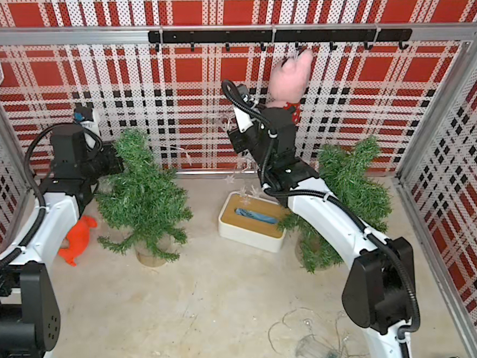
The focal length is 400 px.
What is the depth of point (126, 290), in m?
0.988
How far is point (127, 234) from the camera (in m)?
0.919
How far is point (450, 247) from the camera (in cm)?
105.6
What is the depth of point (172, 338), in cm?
90.5
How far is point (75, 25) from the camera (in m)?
0.909
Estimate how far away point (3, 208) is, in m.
1.151
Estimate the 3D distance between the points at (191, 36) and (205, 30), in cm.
5.4
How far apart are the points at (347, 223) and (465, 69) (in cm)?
64.8
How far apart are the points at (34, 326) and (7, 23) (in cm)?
73.5
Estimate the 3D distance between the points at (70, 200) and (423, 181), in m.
1.033
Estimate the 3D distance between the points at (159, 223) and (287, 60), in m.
0.470
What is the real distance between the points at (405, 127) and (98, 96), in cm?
87.6
